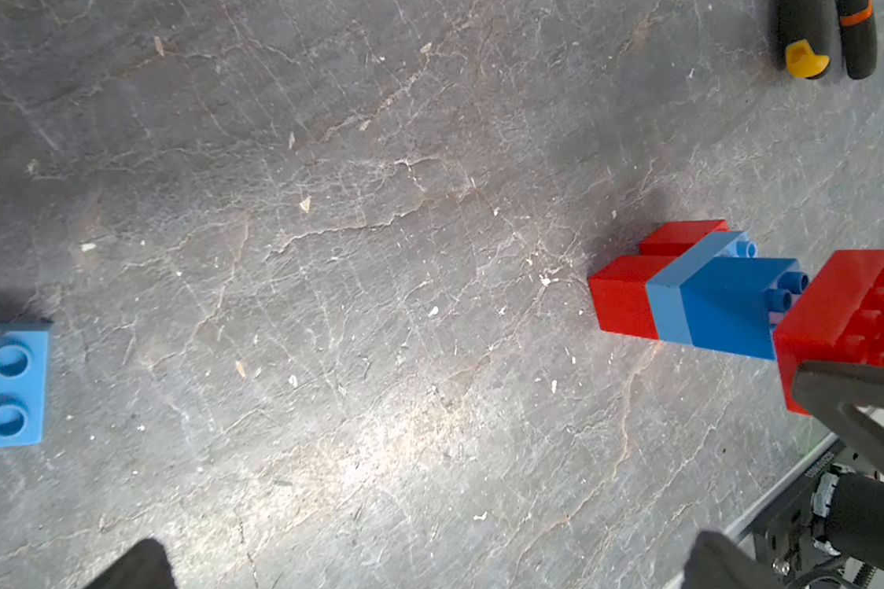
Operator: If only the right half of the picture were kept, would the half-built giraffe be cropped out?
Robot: no
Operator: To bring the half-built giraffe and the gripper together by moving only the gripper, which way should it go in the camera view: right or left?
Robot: right
